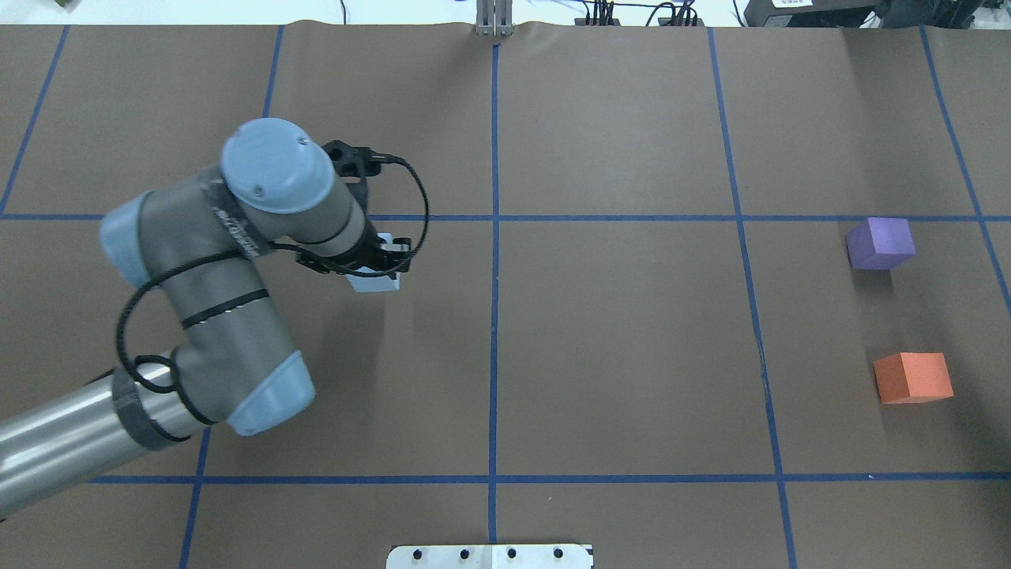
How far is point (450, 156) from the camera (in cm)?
93.8
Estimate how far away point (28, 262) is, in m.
0.856
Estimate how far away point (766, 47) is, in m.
1.029
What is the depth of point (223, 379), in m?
0.458
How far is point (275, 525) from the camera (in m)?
0.733
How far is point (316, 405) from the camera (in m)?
0.786
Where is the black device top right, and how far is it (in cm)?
(759, 13), 115.4 cm
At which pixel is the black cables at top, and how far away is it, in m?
(597, 13), 1.136 m
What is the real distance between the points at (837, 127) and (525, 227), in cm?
58.7
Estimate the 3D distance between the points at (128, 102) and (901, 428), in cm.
135.1
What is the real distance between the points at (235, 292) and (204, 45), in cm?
79.2
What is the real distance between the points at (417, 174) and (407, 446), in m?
0.437
